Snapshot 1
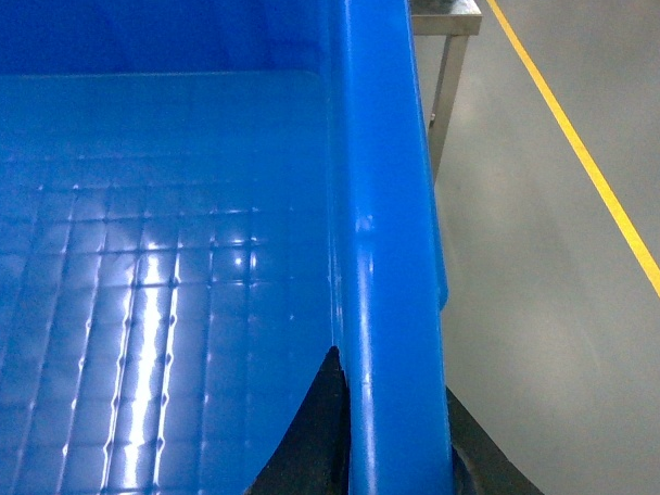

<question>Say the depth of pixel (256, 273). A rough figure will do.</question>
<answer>9 inches</answer>
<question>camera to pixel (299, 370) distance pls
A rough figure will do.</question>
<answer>9 inches</answer>
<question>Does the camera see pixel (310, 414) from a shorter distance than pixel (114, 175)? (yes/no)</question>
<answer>yes</answer>
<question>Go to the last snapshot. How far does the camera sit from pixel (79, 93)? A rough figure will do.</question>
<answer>11 inches</answer>
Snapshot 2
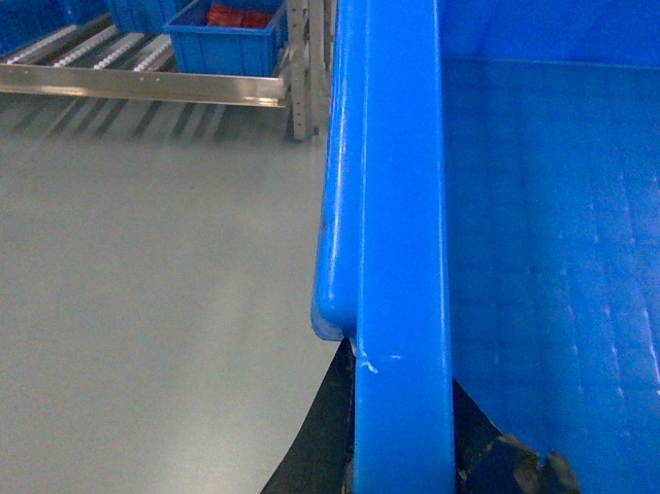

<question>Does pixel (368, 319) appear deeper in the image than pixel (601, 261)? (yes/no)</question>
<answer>no</answer>
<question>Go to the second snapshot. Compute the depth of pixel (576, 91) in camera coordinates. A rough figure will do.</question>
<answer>11 inches</answer>
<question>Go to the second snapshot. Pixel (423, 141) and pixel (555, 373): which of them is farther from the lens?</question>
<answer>pixel (555, 373)</answer>
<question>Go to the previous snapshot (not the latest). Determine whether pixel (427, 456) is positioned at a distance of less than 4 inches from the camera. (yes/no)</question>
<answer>yes</answer>
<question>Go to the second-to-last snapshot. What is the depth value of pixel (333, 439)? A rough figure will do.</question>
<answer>3 inches</answer>
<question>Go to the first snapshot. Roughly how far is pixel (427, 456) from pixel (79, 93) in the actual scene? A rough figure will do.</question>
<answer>13 inches</answer>
